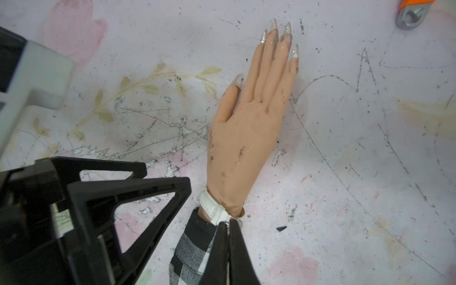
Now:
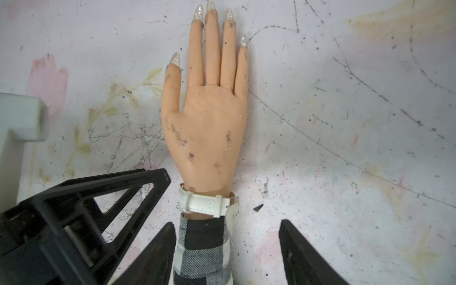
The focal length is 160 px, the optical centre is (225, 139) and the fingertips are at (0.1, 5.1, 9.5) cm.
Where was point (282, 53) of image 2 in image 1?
[339, 103]
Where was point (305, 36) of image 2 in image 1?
[361, 98]
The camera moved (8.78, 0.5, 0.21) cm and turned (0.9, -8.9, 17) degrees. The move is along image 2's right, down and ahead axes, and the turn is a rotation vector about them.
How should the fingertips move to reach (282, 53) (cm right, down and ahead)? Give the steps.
In image 1: (339, 103)
Lens distortion: small
Corrected for the turn = (339, 103) rotated by (-0.9, 8.9, -17) degrees = (362, 61)
Parallax in x = 362 - 282 = 80 px
Pixels from centre = 362 - 225 = 137 px
Depth = (focal length * move right - pixels from centre * move ahead) / parallax = (160 * 8.78 - 137 * 0.21) / 80 = (1404.8 - 28.77) / 80 = 1376.03 / 80 = 17.2 cm
Right of the camera: about 6.1 cm
Down from the camera: about -8.7 cm
Offset = (right, down, depth) - fingertips = (6.1, -8.7, 17.2) - (0.1, 5.1, 9.5) = (6.0, -13.8, 7.7) cm
Is that point where the fingertips would close? no
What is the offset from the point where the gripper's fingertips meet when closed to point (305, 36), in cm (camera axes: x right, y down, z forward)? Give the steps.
In image 1: (361, 98)
Lens distortion: small
Corrected for the turn = (361, 98) rotated by (-0.9, 8.9, -17) degrees = (387, 47)
Parallax in x = 387 - 305 = 82 px
Pixels from centre = 387 - 225 = 162 px
Depth = (focal length * move right - pixels from centre * move ahead) / parallax = (160 * 8.78 - 162 * 0.21) / 82 = (1404.8 - 34.02) / 82 = 1370.78 / 82 = 16.7 cm
Right of the camera: about 8.3 cm
Down from the camera: about -10.0 cm
Offset = (right, down, depth) - fingertips = (8.3, -10.0, 16.7) - (0.1, 5.1, 9.5) = (8.2, -15.1, 7.2) cm
Is that point where the fingertips would close? no
